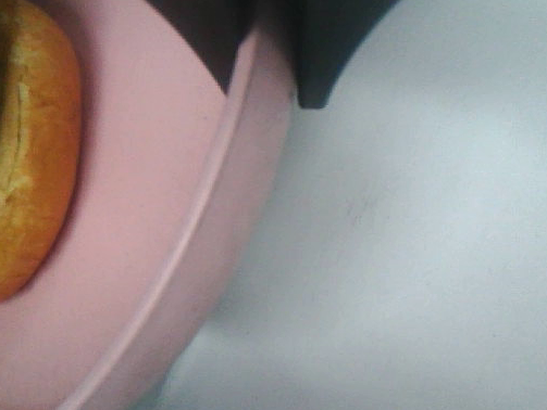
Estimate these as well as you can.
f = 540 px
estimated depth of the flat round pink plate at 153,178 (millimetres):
140
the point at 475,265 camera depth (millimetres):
193
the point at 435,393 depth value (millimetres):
195
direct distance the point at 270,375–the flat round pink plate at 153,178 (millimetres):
130
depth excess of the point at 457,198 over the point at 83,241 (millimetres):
49
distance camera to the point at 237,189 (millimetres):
95
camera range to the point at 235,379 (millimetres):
248
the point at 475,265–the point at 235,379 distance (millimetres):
120
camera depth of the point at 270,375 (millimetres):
237
